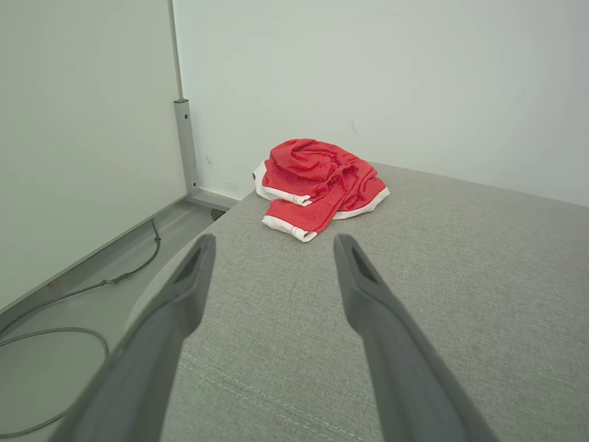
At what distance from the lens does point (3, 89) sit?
434 mm

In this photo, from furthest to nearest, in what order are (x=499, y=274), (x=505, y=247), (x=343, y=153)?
(x=343, y=153) > (x=505, y=247) > (x=499, y=274)

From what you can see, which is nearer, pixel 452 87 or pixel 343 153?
pixel 343 153

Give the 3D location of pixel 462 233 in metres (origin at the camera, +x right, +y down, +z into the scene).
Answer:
(0.190, 0.014, 0.353)

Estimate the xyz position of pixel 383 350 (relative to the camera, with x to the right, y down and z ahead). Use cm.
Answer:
(1.9, 2.9, 6.8)

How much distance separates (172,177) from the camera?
86.1 cm

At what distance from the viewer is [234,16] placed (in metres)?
0.682

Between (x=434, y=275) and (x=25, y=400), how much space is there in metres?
0.672

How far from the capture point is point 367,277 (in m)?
0.085

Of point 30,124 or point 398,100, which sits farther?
point 398,100

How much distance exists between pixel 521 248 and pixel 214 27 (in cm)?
77.1

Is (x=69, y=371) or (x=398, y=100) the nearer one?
(x=69, y=371)

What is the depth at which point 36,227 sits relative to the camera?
1.778 feet

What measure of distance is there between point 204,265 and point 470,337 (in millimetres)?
245

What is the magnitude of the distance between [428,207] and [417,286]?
0.149m

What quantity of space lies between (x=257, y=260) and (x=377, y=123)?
50.5 centimetres

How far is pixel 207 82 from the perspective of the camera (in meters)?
0.792

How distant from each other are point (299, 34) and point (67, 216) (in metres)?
0.643

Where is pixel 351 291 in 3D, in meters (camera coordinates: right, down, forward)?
(0.015, 0.019, 0.083)

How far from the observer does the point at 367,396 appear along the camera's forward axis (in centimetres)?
21.9

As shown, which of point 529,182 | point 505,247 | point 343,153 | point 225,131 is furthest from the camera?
point 225,131

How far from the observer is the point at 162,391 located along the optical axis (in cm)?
6.5

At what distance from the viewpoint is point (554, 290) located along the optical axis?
28.5 centimetres
